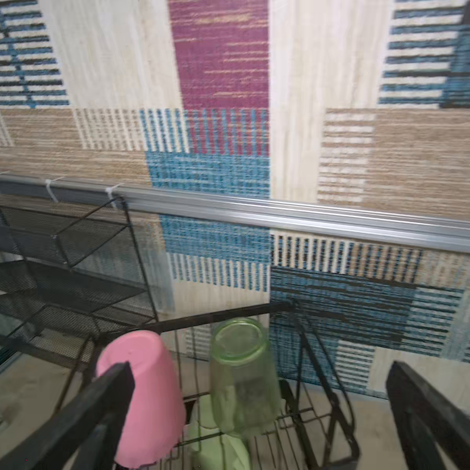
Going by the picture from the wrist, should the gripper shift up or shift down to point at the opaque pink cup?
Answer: down
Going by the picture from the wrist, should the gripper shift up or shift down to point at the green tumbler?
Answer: down
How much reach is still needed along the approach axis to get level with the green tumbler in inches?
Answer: 4.7 inches
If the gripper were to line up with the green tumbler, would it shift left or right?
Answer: left
